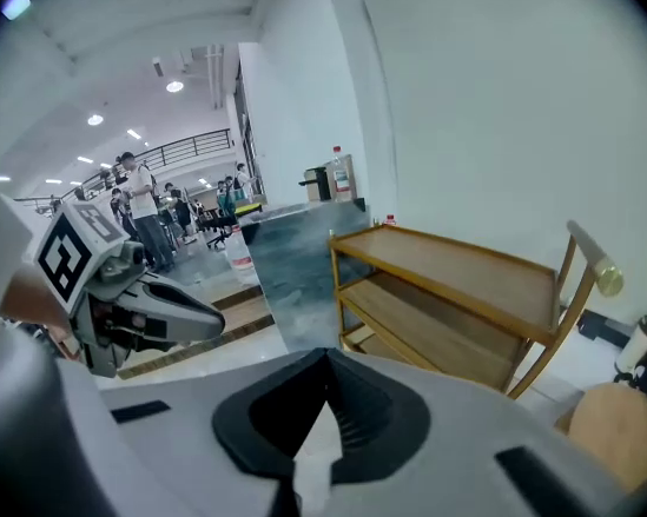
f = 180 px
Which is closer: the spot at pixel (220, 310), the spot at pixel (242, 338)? The spot at pixel (242, 338) is in front.
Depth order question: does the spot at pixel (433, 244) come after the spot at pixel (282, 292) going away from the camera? No
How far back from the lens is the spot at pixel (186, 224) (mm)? It's 3822 millimetres away.
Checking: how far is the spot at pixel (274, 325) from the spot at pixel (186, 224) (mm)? Approximately 4214 millimetres.
